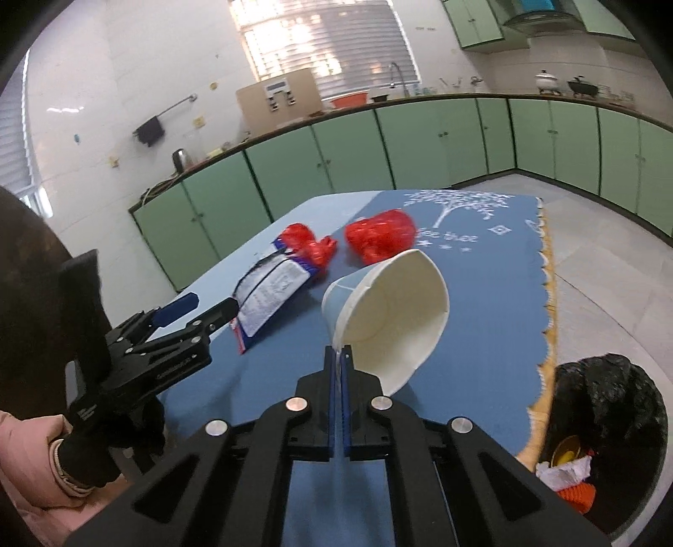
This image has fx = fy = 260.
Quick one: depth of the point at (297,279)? Looks like 10.5 inches.
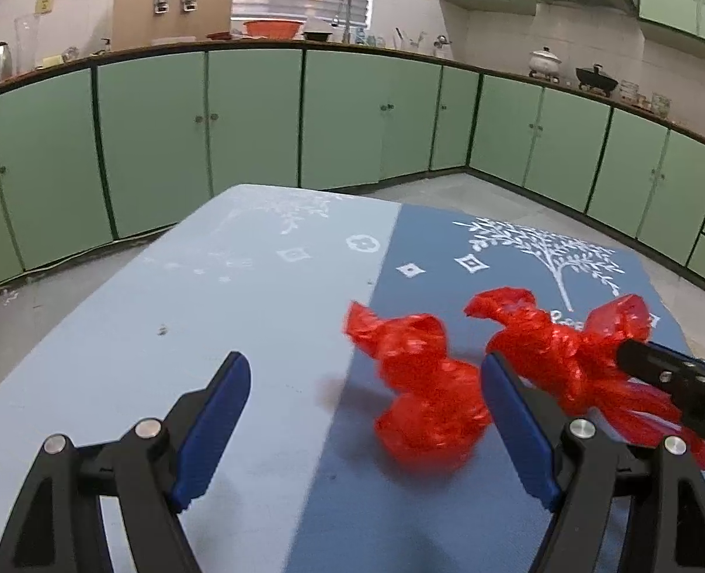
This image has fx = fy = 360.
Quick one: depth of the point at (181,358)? Looks like 8.3 inches.
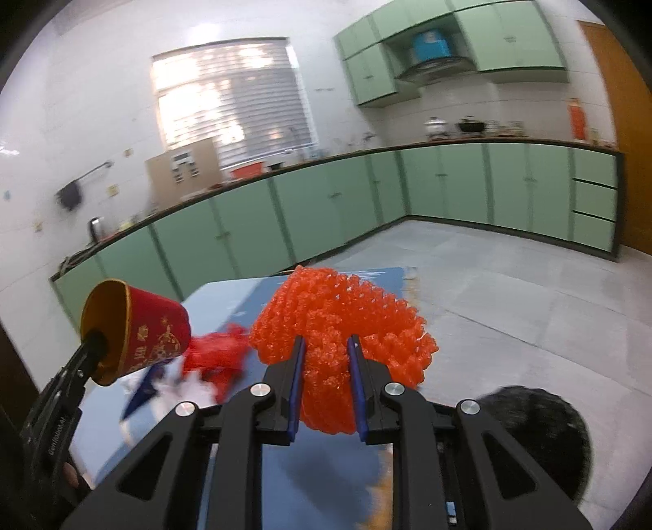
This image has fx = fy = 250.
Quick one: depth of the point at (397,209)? Looks like 94.3 inches.
